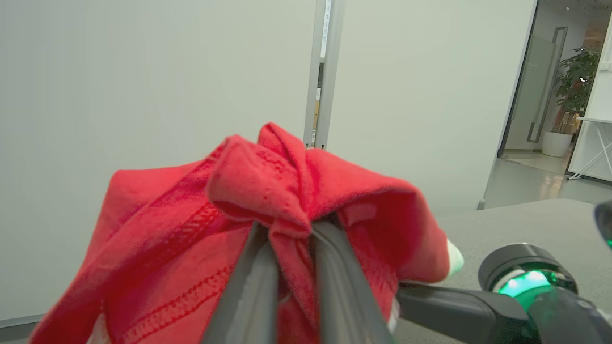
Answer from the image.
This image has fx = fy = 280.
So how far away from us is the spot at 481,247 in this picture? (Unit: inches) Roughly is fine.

24 inches

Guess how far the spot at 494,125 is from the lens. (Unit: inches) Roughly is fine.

51 inches

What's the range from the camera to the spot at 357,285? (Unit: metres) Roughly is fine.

0.06 metres

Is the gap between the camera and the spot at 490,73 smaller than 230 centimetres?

yes

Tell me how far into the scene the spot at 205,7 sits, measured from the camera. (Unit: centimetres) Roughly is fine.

61 centimetres

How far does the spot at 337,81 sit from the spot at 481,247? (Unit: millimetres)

561 millimetres

